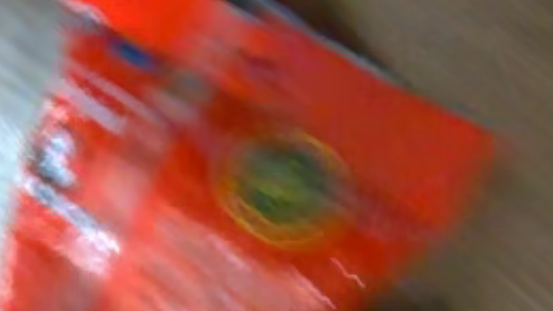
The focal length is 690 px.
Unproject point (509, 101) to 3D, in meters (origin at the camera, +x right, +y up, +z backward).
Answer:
(0.054, 0.012, -0.168)

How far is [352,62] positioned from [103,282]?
0.287ft

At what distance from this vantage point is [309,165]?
17.3 centimetres

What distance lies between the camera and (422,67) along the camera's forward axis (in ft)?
0.581

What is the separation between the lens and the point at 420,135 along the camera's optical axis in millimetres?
174

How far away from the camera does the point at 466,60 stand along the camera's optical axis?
6.75 inches

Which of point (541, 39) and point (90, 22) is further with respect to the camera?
point (90, 22)

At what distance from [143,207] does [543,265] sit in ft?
0.323

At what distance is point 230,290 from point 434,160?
0.197ft

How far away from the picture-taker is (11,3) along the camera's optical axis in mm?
248

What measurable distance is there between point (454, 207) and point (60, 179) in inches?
4.09

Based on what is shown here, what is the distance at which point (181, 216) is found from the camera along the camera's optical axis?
0.571 ft

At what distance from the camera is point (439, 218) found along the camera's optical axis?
176 mm

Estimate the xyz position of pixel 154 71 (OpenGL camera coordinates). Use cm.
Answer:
(-3.2, 2.2, -18.0)

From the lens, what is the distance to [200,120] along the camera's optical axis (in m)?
0.175

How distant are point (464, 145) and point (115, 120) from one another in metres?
0.089

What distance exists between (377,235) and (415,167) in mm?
19

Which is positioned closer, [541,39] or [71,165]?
[541,39]

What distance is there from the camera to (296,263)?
0.566 ft

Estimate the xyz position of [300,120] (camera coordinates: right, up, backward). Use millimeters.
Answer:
(6, 8, -174)
